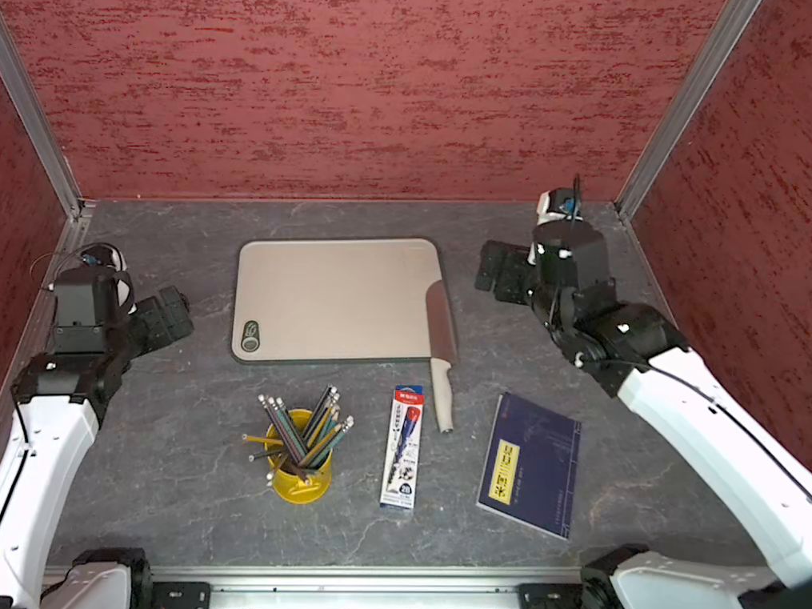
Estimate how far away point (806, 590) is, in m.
0.396
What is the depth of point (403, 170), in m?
1.207
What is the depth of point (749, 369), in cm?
92.7
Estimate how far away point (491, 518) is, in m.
0.837
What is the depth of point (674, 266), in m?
1.117
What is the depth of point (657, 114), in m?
1.097
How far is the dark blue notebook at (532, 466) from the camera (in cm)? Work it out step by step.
Opposite edges: (485, 456), (578, 475)
Physical size ≈ 14.1 cm
Apparent size = sqrt((578 - 485)^2 + (475 - 456)^2) = 95 px
Focal length ≈ 580 px
Depth = focal length * physical size / apparent size = 580 * 14.1 / 95 = 86.1 cm
